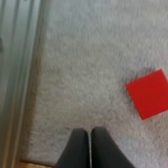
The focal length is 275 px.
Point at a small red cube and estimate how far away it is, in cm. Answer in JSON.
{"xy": [152, 93], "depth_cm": 27.3}
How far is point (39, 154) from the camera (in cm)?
33.5
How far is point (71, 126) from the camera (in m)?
0.329
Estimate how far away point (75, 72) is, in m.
0.337
